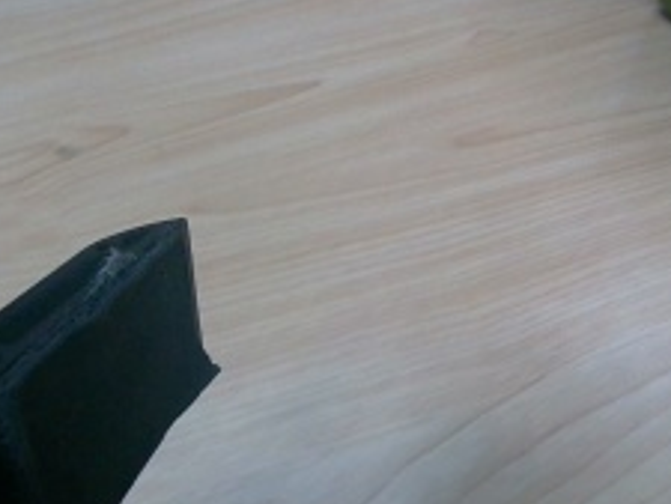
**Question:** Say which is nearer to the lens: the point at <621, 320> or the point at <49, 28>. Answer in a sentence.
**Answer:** In the comparison between the point at <621, 320> and the point at <49, 28>, the closer to the camera is the point at <621, 320>.

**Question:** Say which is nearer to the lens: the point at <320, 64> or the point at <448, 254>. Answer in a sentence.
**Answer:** In the comparison between the point at <320, 64> and the point at <448, 254>, the closer to the camera is the point at <448, 254>.

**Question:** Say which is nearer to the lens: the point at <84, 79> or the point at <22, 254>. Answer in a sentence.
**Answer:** In the comparison between the point at <84, 79> and the point at <22, 254>, the closer to the camera is the point at <22, 254>.

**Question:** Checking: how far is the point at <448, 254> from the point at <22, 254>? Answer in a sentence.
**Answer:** Between the point at <448, 254> and the point at <22, 254>, the distance is 132 mm.

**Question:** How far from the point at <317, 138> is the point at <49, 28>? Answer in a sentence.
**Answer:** distance from the point at <49, 28> to the point at <317, 138> is roughly 149 mm

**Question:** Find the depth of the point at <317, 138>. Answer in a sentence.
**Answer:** Measured from the camera, the point at <317, 138> is 235 mm away.

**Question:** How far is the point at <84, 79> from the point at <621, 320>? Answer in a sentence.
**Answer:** The distance separating the point at <84, 79> and the point at <621, 320> is roughly 226 mm.

